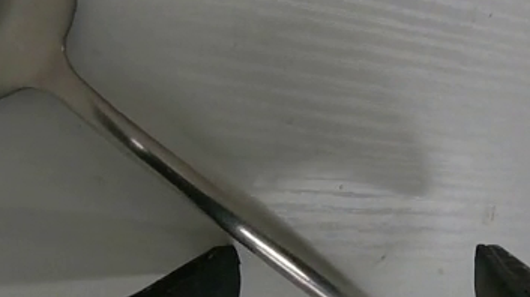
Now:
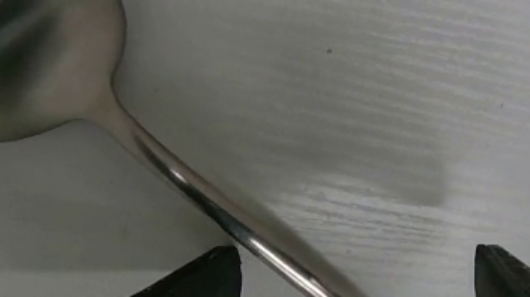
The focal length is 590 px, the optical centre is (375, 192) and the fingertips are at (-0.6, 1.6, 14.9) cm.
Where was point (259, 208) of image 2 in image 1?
[244, 196]
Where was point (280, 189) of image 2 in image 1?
[263, 178]
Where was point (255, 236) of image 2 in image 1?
[243, 223]
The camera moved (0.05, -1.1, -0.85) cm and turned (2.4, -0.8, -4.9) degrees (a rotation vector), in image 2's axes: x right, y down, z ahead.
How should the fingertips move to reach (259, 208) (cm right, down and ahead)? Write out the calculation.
Match in image 1: (244, 196)
Lens distortion: small
With the camera's turn undone = (244, 196) rotated by (-2.4, 0.8, 4.9) degrees = (252, 210)
Shift in x = 252 - 259 = -7 px, too small to triangulate
Estimated depth ≈ 14.6 cm
Right of the camera = (x - centre x) · depth / focal length = (259 - 375) · 14.6 / 590 = -2.9 cm
Down from the camera = (y - centre y) · depth / focal length = (208 - 192) · 14.6 / 590 = 0.4 cm
Offset = (right, down, depth) - fingertips = (-2.9, 0.4, 14.6) - (-0.6, 1.6, 14.9) = (-2.3, -1.2, -0.3) cm
Between the fingers? maybe
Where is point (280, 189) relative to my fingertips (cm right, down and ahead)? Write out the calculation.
Match in image 1: (263, 178)
Lens distortion: small
With the camera's turn undone = (263, 178) rotated by (-2.4, 0.8, 4.9) degrees = (272, 194)
Shift in x = 272 - 280 = -8 px, too small to triangulate
Estimated depth ≈ 14.5 cm
Right of the camera = (x - centre x) · depth / focal length = (280 - 375) · 14.5 / 590 = -2.3 cm
Down from the camera = (y - centre y) · depth / focal length = (189 - 192) · 14.5 / 590 = -0.1 cm
Offset = (right, down, depth) - fingertips = (-2.3, -0.1, 14.5) - (-0.6, 1.6, 14.9) = (-1.7, -1.7, -0.4) cm
Between the fingers? maybe
